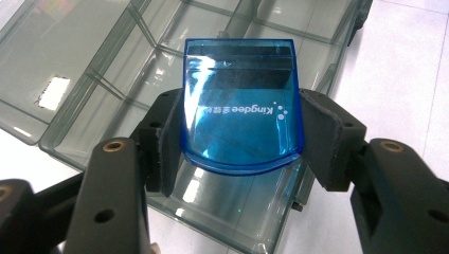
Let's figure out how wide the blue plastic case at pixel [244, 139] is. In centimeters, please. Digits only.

5.1

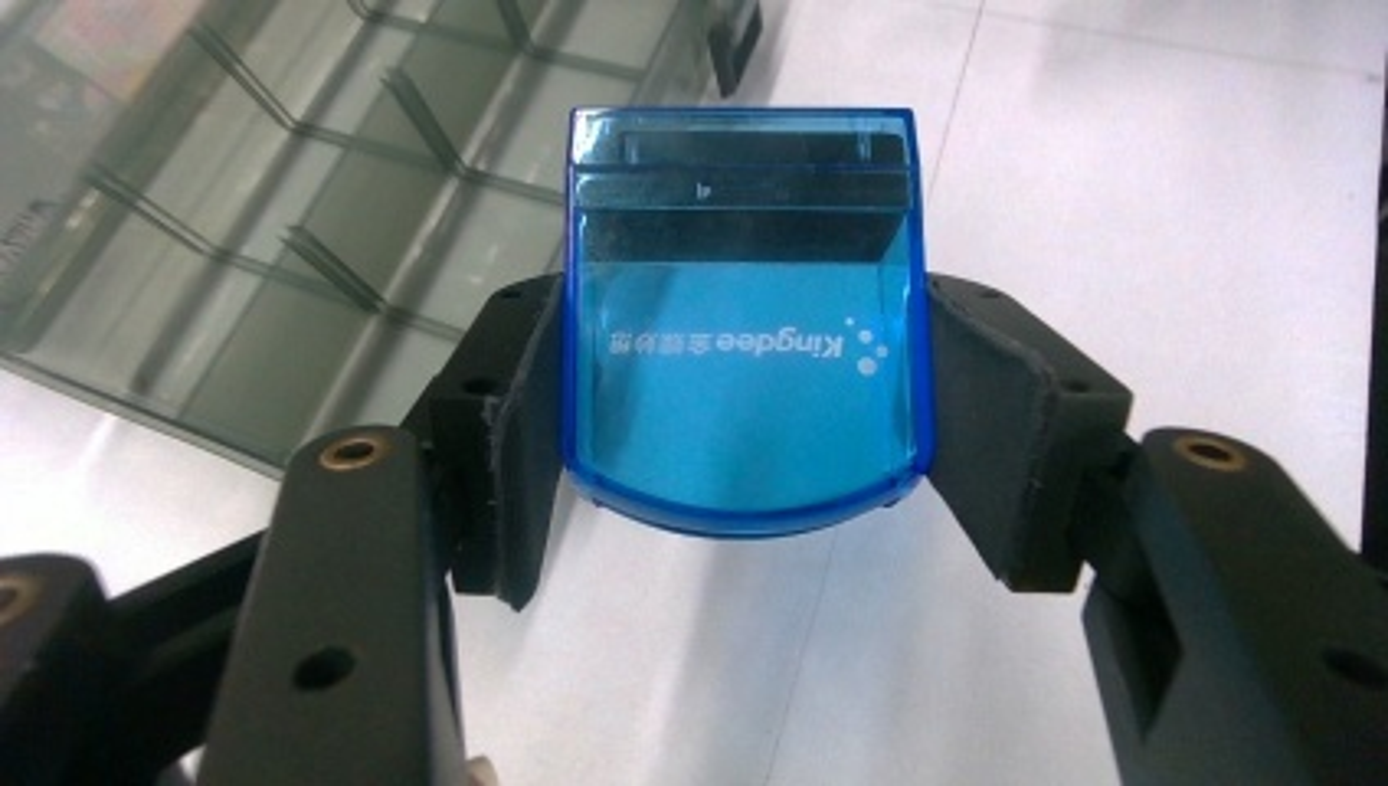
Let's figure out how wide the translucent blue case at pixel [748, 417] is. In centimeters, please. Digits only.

5.1

